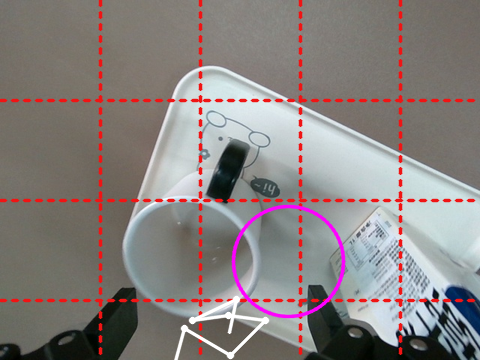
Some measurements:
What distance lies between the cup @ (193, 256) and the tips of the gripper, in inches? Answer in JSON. {"result_in": 4.7}
